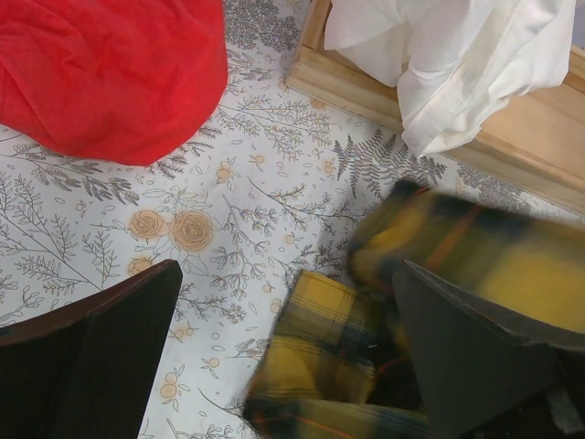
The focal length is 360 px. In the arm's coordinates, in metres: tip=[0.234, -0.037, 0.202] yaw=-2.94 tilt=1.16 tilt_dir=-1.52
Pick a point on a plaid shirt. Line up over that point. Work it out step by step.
Plaid shirt: pixel (334, 377)
Where the gripper would land: (222, 295)
Error right in the picture ≈ 0.100 m
Error up in the picture ≈ -0.072 m
Picture right, in the arm's axes = (cos(yaw), sin(yaw)) = (cos(-2.94), sin(-2.94)) = (-0.980, -0.200)
Picture up, in the arm's axes = (-sin(yaw), cos(yaw)) = (0.200, -0.980)
Move = error right × picture right + error up × picture up = 0.100 × (-0.980, -0.200) + (-0.072) × (0.200, -0.980) = (-0.112, 0.051) m
New position = tip + move = (0.234, -0.037) + (-0.112, 0.051) = (0.122, 0.014) m
Length of the move = √((-0.112)² + 0.051²) = 0.123 m
Already lined up (within 0.02 m)? 0.123 ≥ 0.02, so no
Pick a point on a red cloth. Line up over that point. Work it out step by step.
Red cloth: pixel (111, 80)
Where the gripper would land: (222, 295)
Error right in the picture ≈ -0.111 m
Error up in the picture ≈ 0.181 m
Picture right, in the arm's axes = (cos(yaw), sin(yaw)) = (cos(-2.94), sin(-2.94)) = (-0.980, -0.200)
Picture up, in the arm's axes = (-sin(yaw), cos(yaw)) = (0.200, -0.980)
Move = error right × picture right + error up × picture up = -0.111 × (-0.980, -0.200) + 0.181 × (0.200, -0.980) = (0.145, -0.155) m
New position = tip + move = (0.234, -0.037) + (0.145, -0.155) = (0.379, -0.192) m
Length of the move = √(0.145² + (-0.155)²) = 0.212 m
Already lined up (within 0.02 m)? 0.212 ≥ 0.02, so no
